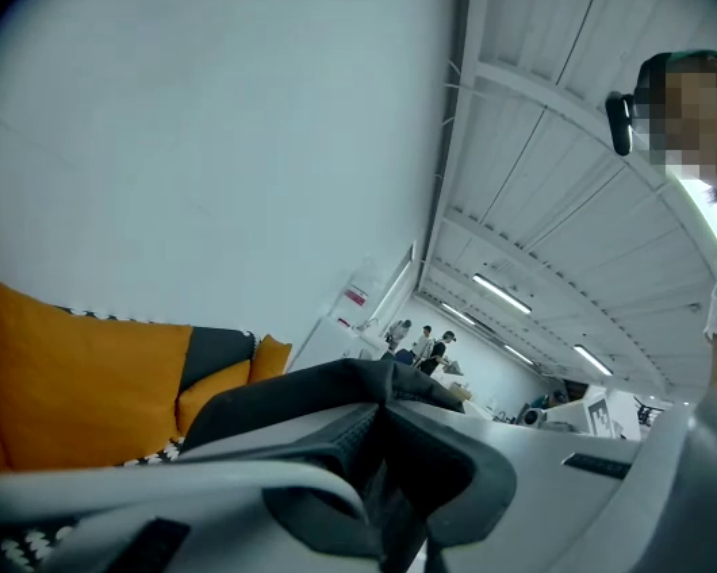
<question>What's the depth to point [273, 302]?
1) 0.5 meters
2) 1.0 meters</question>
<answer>2)</answer>
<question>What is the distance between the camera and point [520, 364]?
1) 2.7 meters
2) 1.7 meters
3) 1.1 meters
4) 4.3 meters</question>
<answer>4)</answer>
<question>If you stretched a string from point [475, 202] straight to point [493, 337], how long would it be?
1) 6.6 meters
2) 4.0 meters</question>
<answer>2)</answer>
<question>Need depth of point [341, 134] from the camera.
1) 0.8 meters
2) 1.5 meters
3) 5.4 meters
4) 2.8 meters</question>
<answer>1)</answer>
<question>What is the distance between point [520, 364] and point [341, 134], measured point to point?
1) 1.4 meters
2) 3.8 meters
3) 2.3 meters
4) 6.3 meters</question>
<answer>4)</answer>
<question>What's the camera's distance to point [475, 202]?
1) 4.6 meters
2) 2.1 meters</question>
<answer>2)</answer>
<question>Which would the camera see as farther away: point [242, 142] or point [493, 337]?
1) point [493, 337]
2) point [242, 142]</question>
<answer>1)</answer>
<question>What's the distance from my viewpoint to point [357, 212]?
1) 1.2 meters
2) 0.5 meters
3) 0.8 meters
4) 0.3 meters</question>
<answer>1)</answer>
